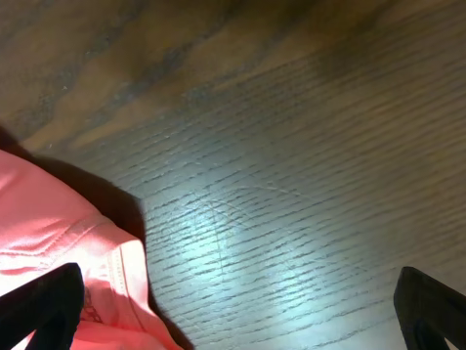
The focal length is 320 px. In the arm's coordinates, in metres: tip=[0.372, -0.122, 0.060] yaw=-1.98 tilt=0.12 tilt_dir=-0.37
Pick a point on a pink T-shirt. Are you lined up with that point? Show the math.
Pink T-shirt: pixel (14, 225)
Going straight down, the gripper lands at: (239, 200)
Gap right in the image: about -0.099 m
Gap up in the image: about -0.001 m
Image right, in the arm's axes = (cos(yaw), sin(yaw)) = (cos(-1.98), sin(-1.98)) = (-0.398, -0.917)
Image up, in the arm's axes = (-sin(yaw), cos(yaw)) = (0.917, -0.398)
Move = gap right * image right + gap up * image up = -0.099 * (-0.398, -0.917) + (-0.001) * (0.917, -0.398) = (0.038, 0.091) m
Goal = tip + move = (0.372, -0.122) + (0.038, 0.091) = (0.410, -0.031) m
Distance to move = sqrt(0.038^2 + 0.091^2) = 0.099 m
Lined up (within 0.02 m)? 0.099 >= 0.02, so no
